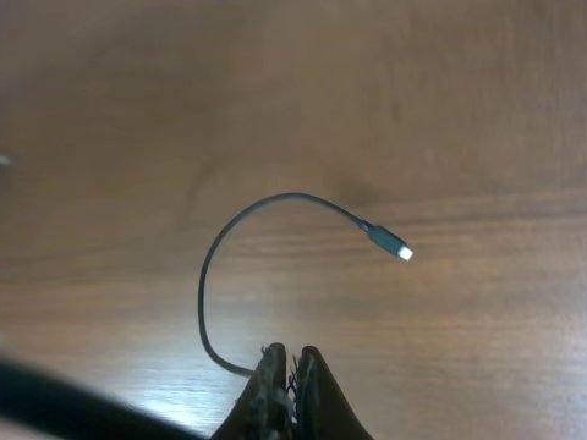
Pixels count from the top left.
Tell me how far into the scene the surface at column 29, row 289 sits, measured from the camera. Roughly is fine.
It's about 53 cm away.

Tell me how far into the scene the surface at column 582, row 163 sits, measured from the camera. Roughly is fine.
It's about 27 cm away.

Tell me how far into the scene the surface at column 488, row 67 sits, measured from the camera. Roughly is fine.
It's about 29 cm away.

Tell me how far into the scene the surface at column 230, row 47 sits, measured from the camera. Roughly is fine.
It's about 38 cm away.

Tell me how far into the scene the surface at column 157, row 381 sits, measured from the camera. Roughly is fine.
It's about 45 cm away.

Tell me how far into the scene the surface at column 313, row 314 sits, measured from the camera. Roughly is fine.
It's about 37 cm away.

